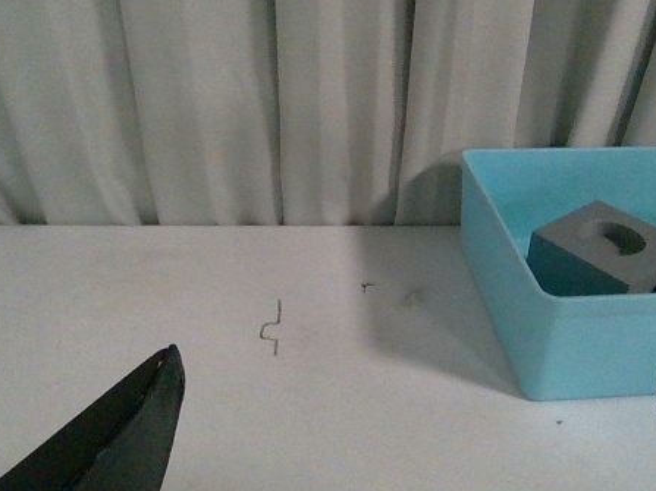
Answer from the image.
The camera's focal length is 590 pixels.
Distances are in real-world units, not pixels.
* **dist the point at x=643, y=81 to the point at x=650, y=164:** 8.4 cm
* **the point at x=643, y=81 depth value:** 54.3 cm
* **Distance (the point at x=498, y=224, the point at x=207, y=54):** 29.0 cm
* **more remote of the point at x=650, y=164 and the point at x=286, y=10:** The point at x=650, y=164
